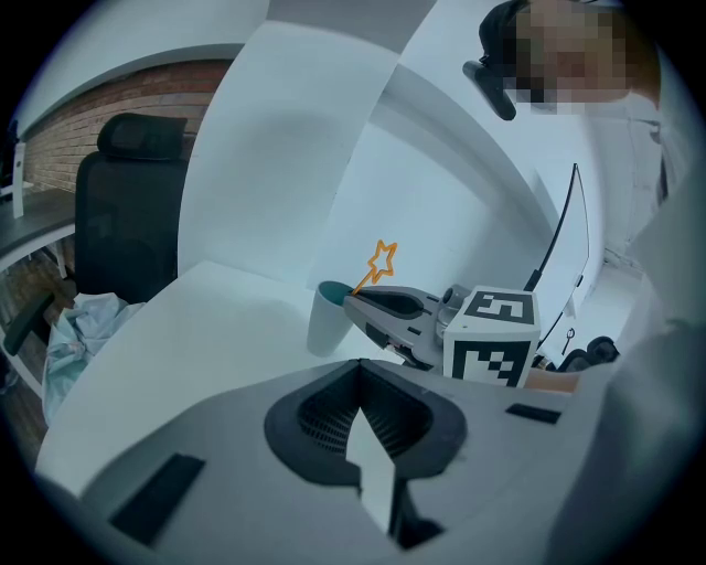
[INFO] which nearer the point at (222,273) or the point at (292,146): the point at (292,146)
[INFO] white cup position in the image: (328,320)
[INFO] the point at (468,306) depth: 127 mm
